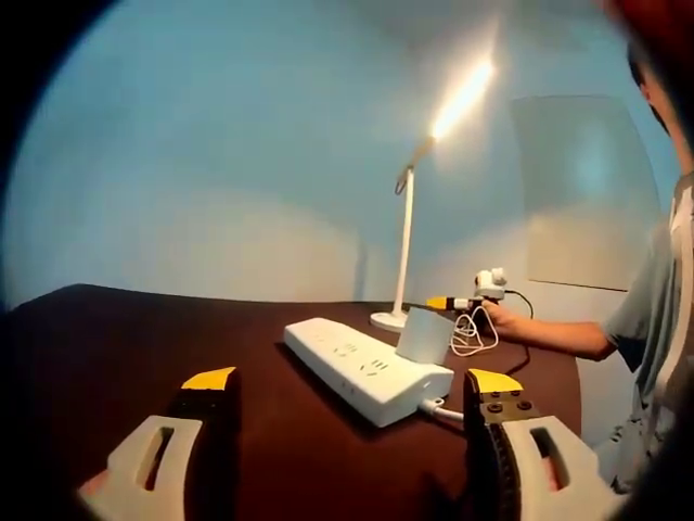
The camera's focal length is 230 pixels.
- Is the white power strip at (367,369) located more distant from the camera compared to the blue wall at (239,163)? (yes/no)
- no
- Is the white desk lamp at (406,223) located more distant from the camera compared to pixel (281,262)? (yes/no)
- no
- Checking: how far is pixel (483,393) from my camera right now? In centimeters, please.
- roughly 7.7 cm
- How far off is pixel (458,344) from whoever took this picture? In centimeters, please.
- roughly 37.7 cm
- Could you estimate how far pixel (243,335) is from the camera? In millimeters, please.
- roughly 314 mm
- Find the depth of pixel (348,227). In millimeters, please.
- roughly 774 mm
